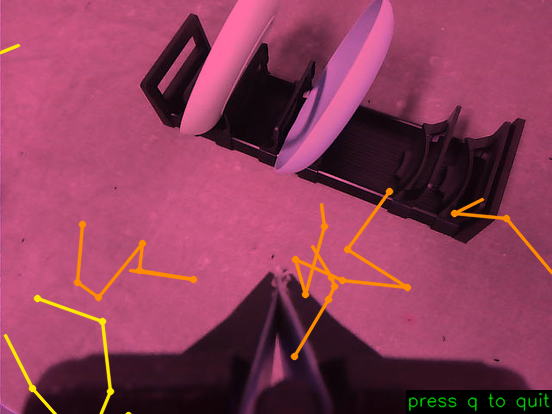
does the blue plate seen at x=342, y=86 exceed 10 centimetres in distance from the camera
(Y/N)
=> Y.
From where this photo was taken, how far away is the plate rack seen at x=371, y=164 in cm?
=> 46.7
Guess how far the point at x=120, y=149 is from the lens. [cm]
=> 50.3
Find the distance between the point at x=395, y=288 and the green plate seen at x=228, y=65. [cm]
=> 28.4
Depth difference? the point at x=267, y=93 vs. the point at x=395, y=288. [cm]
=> 9.0
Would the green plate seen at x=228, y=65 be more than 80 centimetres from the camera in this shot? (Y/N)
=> N.
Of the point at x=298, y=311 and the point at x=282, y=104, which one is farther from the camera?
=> point at x=282, y=104
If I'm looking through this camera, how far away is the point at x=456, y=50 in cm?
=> 52.6
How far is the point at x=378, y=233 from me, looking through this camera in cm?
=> 44.3
